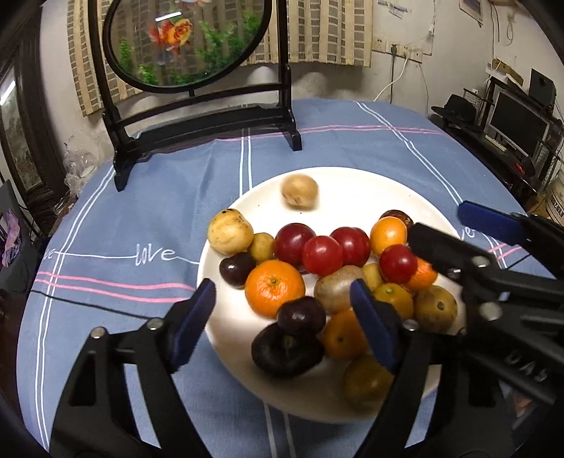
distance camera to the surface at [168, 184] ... 297 millimetres
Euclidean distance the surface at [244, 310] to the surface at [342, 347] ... 86 millimetres
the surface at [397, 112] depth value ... 472 millimetres
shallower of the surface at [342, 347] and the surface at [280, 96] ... the surface at [342, 347]
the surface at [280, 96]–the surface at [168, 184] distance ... 259 millimetres
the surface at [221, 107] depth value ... 901 millimetres
